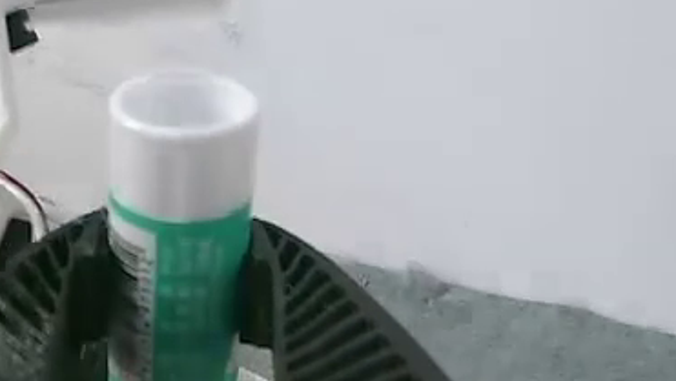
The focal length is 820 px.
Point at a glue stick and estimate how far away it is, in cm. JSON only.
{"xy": [183, 139], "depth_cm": 10.7}
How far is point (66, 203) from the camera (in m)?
0.939
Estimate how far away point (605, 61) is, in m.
0.441
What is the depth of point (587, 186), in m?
0.469
